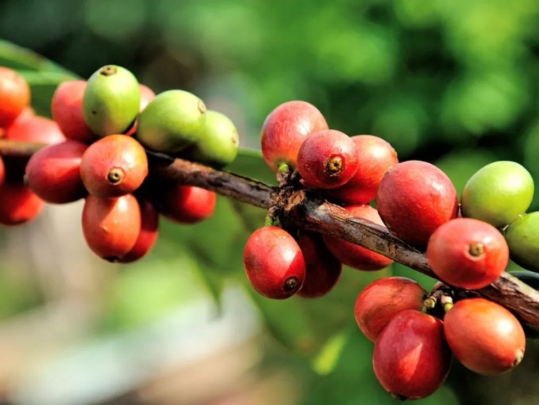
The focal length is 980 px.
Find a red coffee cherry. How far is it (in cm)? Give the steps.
Position in the image: (412, 355)
Edges: (406, 399), (417, 310)
Size in the image = √((417 − 406)² + (399 − 310)²) = 90 px
Actual size ≈ 1.5 cm
Distance from the camera = focal length × actual size ÷ size in the image = 980 × 1.5 ÷ 90 = 16.3 cm
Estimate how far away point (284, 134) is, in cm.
19.2
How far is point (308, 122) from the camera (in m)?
0.195
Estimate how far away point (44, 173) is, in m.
0.203
